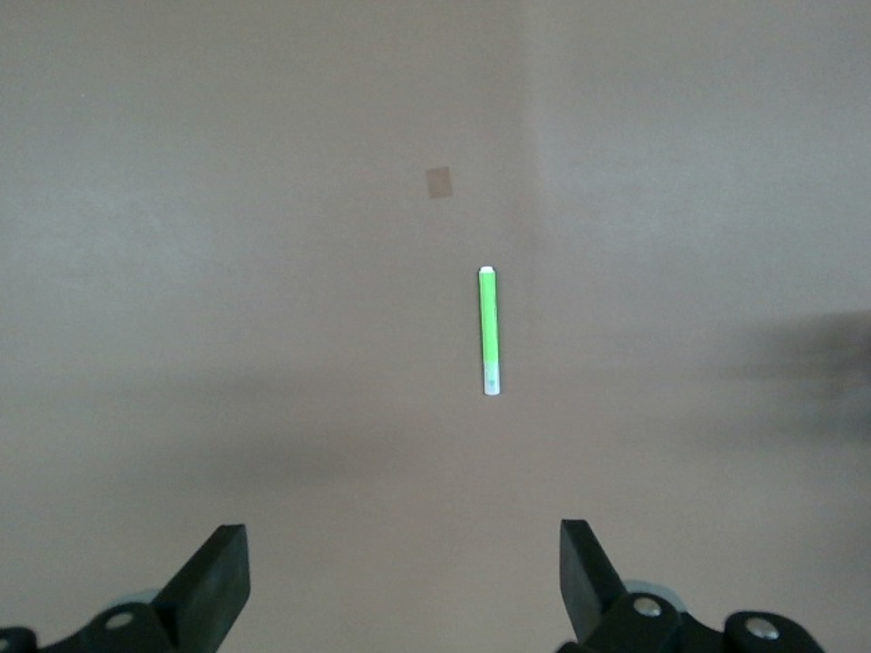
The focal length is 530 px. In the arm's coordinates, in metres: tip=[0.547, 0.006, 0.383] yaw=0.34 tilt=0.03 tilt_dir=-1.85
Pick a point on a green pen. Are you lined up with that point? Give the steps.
Green pen: pixel (485, 275)
Spot straight below the gripper: (437, 349)
Gap right in the picture ≈ 0.050 m
Gap up in the picture ≈ 0.077 m
Picture right, in the arm's axes = (cos(yaw), sin(yaw)) = (cos(0.34), sin(0.34)) = (0.943, 0.333)
Picture up, in the arm's axes = (-sin(yaw), cos(yaw)) = (-0.333, 0.943)
Move = gap right × picture right + gap up × picture up = 0.050 × (0.943, 0.333) + 0.077 × (-0.333, 0.943) = (0.022, 0.089) m
New position = tip + move = (0.547, 0.006) + (0.022, 0.089) = (0.569, 0.095) m
Length of the move = √(0.022² + 0.089²) = 0.092 m
Lined up (within 0.02 m)? 0.092 ≥ 0.02, so no
